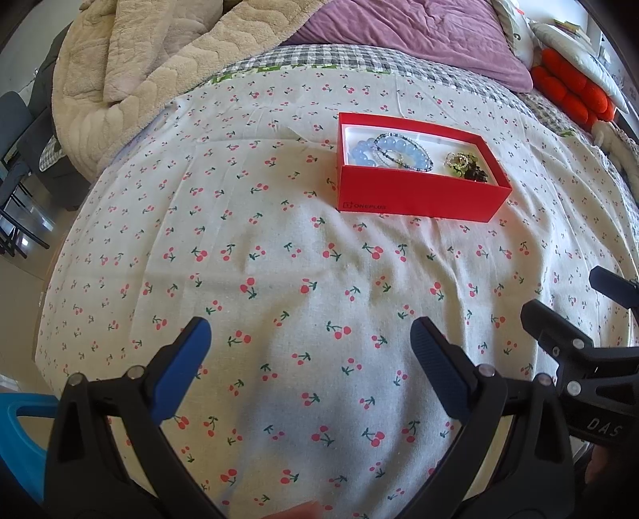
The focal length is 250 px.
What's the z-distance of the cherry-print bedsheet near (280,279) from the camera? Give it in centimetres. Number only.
19.5
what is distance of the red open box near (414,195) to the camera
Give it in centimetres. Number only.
20.2
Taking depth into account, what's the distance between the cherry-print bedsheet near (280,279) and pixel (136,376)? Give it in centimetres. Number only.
14.1
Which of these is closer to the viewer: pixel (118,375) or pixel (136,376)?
pixel (136,376)
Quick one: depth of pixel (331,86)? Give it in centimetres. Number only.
33.6
